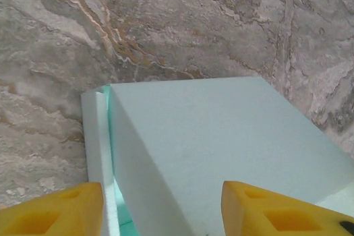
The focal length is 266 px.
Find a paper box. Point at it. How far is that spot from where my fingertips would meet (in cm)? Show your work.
Where the fingertips would meet: pixel (161, 196), depth ~ 9.3 cm
Paper box: pixel (222, 137), depth ~ 15.2 cm
Forward = object depth - fingertip depth = 15.2 - 9.3 = 5.9 cm
Right of the fingertips ~ 3.6 cm
Down from the fingertips ~ -1.2 cm
Straight-line distance = sqrt(forward**2 + right**2 + down**2) = sqrt(5.9**2 + 3.6**2 + (-1.2)**2) = 7.0 cm
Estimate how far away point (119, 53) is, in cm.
20.2
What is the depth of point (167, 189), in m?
0.118
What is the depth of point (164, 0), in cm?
22.7
